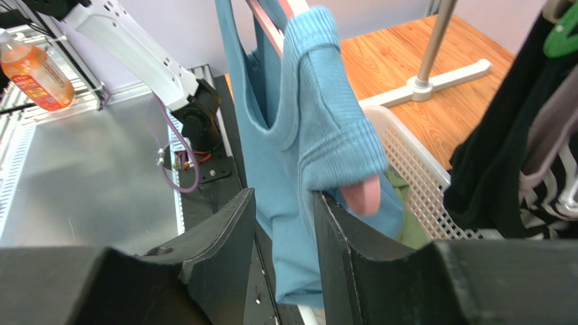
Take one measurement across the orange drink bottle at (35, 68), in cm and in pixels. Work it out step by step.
True size: about 10.4 cm
Edges: (18, 87), (48, 55)
Size in the image = sqrt((48 - 18)^2 + (87 - 55)^2) = 44 px
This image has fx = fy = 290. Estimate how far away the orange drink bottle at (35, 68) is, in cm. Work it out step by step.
Distance from the camera = focal length * true size / size in the image = 290 * 10.4 / 44 = 68.5 cm
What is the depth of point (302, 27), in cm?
13.7
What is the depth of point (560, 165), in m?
0.27
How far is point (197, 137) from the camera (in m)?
0.57
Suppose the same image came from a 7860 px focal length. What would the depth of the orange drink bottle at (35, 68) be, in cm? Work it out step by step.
Distance from the camera = focal length * true size / size in the image = 7860 * 10.4 / 44 = 1857.8 cm
